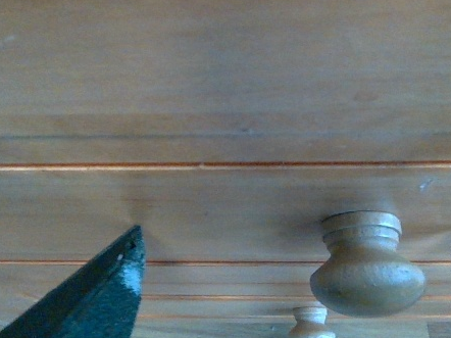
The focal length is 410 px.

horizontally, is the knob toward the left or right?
right
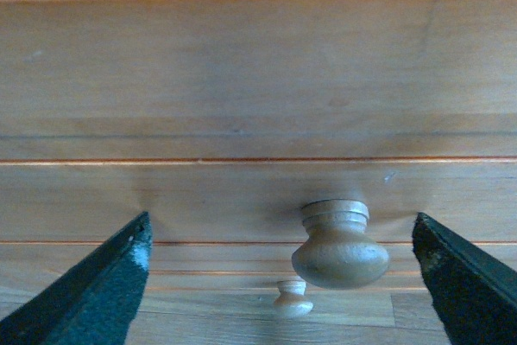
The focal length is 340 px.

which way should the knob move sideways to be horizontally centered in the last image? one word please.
left
